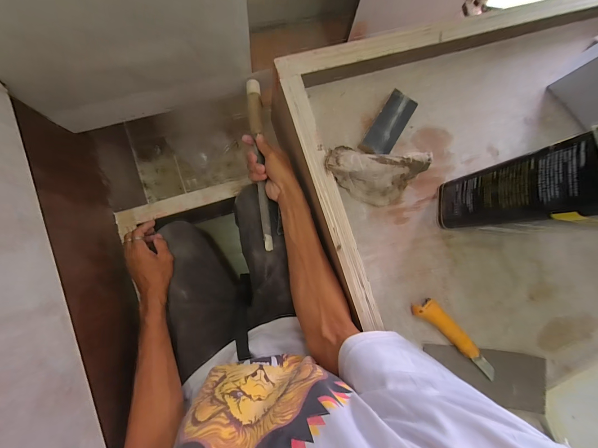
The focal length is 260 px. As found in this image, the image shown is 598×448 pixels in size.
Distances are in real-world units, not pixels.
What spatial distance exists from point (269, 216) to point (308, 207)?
0.259 feet

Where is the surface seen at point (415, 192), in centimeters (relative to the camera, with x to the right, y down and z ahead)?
(21.0, -5.6, 46.5)

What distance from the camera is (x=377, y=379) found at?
0.26 metres

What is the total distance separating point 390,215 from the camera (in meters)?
0.46

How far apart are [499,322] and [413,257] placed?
0.20 metres

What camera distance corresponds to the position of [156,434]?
344 mm

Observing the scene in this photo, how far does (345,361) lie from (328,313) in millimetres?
84

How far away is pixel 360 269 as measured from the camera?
397 mm

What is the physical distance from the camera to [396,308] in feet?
1.45

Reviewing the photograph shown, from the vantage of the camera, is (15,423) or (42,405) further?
(42,405)

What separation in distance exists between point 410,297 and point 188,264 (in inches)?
16.44

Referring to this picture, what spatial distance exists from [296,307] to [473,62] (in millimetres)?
566

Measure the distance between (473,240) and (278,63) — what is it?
454mm

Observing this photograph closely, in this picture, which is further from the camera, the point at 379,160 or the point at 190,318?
the point at 190,318

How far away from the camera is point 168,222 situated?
0.55 m

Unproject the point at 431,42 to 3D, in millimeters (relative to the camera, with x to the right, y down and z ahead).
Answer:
(240, -328, 465)

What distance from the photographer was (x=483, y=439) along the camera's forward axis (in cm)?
17.1

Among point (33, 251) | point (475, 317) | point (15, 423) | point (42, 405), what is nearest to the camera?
point (15, 423)

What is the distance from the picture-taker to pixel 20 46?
1.177 feet

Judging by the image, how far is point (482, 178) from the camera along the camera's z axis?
1.222ft

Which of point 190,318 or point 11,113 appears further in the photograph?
point 190,318

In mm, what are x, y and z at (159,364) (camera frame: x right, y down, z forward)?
(-214, 216, 395)

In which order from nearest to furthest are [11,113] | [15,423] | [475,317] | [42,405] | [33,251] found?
[15,423] < [42,405] < [33,251] < [11,113] < [475,317]
